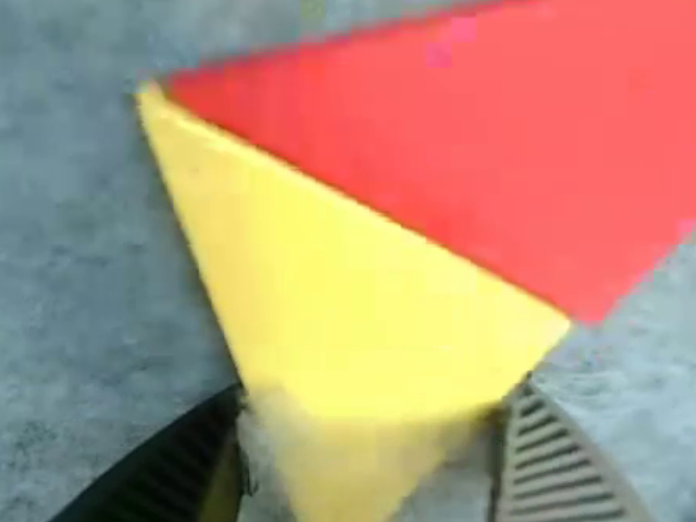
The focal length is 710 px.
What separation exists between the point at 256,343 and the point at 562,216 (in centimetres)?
4.9

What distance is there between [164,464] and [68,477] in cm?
2.2

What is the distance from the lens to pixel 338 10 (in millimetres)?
88

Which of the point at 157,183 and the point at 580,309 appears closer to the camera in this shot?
the point at 157,183

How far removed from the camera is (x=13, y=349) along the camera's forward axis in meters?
0.10

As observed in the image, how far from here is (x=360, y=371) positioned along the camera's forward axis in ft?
0.36

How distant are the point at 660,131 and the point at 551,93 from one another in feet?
0.05

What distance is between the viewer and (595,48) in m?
0.09

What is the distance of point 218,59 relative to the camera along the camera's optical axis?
89 mm

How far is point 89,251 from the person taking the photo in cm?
9.5

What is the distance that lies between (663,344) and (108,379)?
8.9 centimetres

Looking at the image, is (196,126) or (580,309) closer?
(196,126)

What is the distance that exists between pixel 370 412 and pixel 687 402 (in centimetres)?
5.6

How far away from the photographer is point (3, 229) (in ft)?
0.30

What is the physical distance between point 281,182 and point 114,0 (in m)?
0.03

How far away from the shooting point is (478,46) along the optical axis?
3.63 inches

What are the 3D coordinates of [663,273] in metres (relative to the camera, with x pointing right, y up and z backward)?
(0.048, -0.002, -0.113)

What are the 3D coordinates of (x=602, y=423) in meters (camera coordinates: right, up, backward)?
(0.045, -0.029, -0.129)

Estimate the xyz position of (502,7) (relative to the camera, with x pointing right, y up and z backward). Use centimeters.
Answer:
(1.9, 3.1, -9.0)

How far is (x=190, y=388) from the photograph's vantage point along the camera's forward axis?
0.11 metres

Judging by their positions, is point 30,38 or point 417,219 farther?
point 417,219
